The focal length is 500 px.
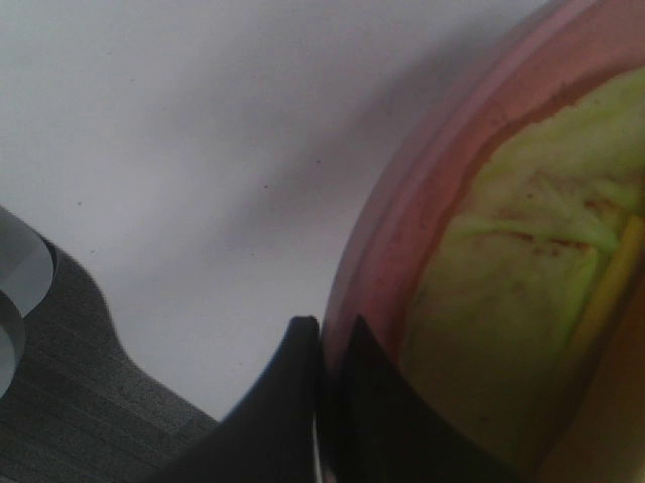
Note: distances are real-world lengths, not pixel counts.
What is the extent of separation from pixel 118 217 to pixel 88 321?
38.04 inches

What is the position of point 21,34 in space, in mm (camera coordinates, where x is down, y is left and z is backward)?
(-67, 107, -180)

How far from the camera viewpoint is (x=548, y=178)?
0.124 m

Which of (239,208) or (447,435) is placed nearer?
(447,435)

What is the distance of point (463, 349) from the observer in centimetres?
12.9

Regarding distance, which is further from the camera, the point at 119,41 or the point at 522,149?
the point at 119,41

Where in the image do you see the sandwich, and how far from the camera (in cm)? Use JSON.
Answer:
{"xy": [504, 303], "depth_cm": 12.8}

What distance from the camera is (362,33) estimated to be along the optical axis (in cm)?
21.6

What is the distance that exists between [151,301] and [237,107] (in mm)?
95

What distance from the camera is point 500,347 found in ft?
0.430

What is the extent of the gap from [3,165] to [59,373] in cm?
105.6

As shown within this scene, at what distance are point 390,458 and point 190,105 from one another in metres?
0.172

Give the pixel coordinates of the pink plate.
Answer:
(403, 231)

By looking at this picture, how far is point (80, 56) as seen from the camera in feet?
0.617

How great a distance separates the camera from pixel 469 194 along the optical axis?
0.121 metres

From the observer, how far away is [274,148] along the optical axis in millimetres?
221

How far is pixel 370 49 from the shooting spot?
8.63 inches

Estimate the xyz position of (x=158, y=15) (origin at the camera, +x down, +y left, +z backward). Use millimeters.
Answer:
(-78, 61, -191)

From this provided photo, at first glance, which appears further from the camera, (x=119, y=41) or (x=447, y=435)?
(x=119, y=41)
